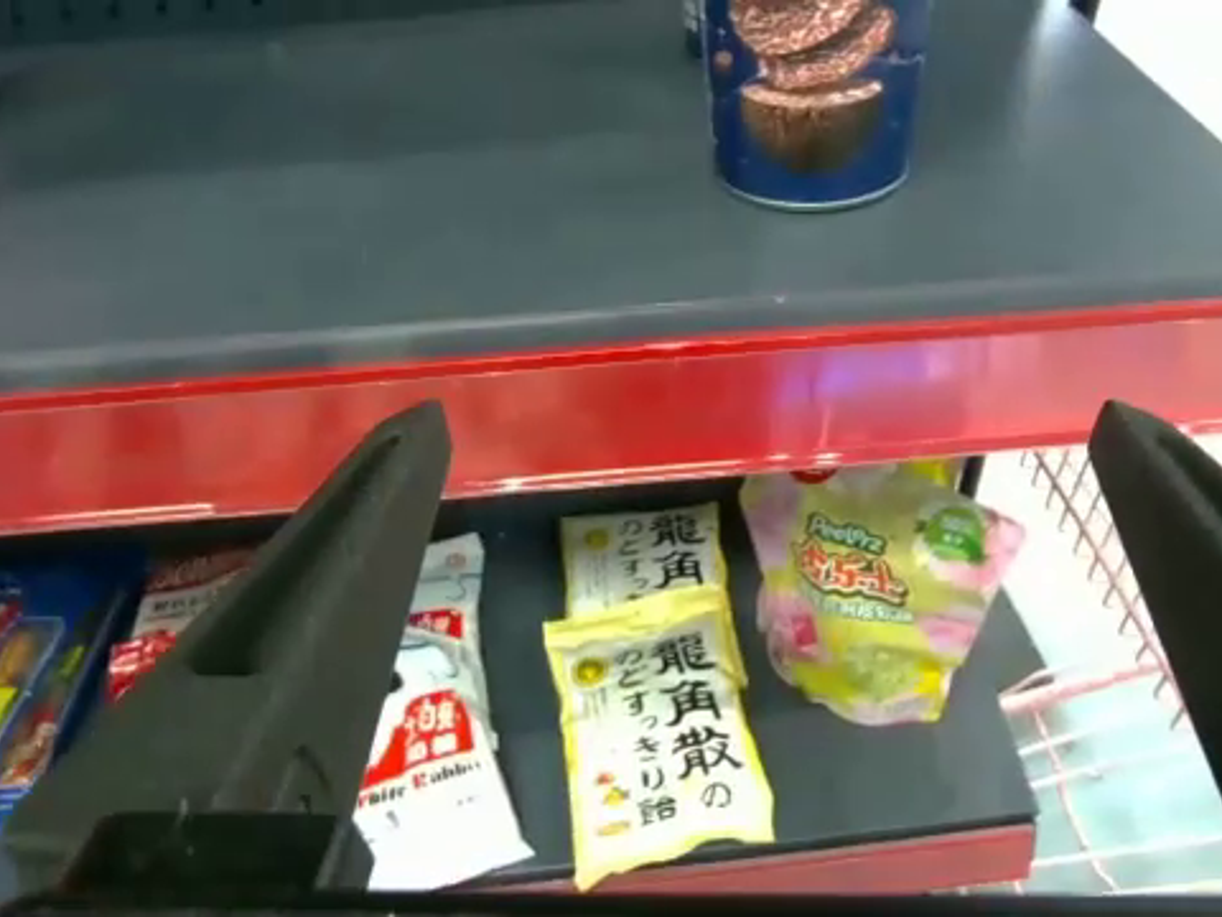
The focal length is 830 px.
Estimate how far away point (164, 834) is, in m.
0.063
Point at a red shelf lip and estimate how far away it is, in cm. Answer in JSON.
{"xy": [182, 449], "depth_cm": 22.8}
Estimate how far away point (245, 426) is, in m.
0.228
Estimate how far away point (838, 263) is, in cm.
24.2
